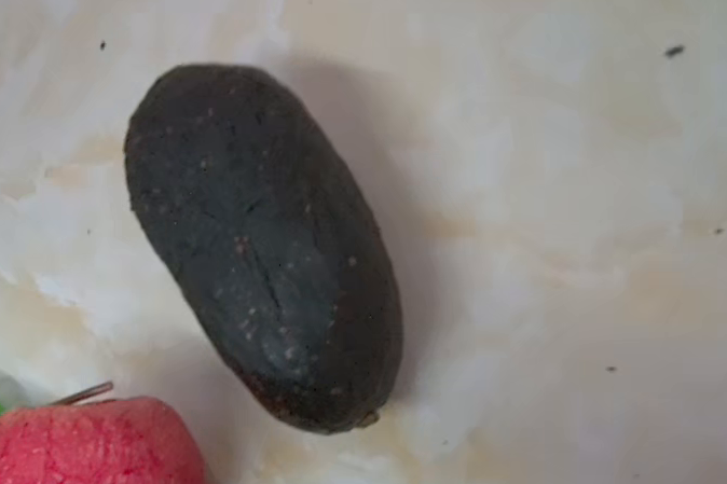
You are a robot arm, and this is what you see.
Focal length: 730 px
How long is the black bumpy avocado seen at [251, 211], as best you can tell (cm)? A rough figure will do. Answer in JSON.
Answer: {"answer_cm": 9}
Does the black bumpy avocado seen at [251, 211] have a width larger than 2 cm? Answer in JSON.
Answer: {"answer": true}
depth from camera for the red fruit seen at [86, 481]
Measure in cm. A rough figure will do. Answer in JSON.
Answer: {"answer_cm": 16}
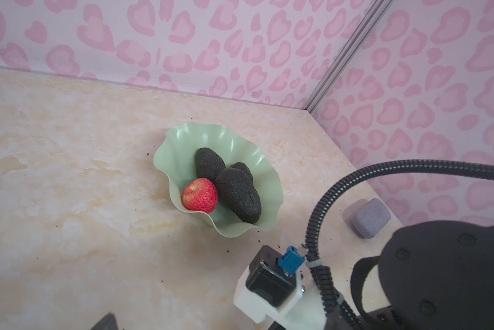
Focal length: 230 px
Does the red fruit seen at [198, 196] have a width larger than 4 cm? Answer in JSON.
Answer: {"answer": true}
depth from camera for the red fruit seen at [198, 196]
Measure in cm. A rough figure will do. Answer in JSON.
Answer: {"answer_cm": 35}
